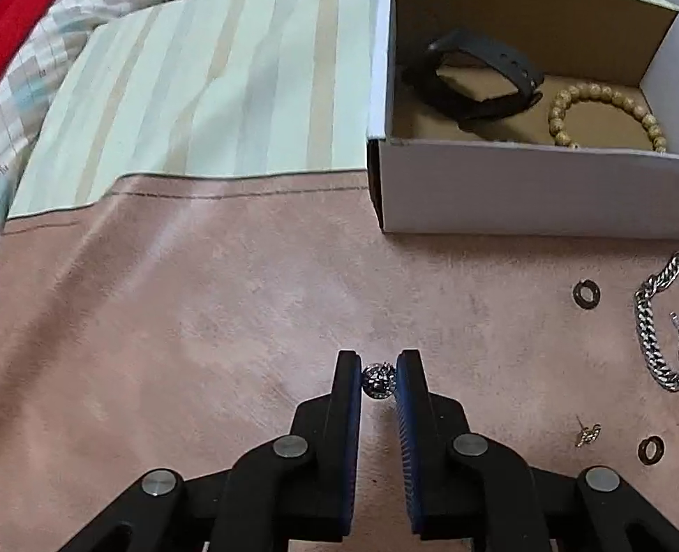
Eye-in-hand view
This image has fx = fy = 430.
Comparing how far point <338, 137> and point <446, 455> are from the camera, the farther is point <338, 137>.
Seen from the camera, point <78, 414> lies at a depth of eighteen centimetres.
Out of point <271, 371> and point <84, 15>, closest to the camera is point <271, 371>.
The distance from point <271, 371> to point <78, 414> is eleven centimetres.
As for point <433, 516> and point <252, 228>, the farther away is point <252, 228>.
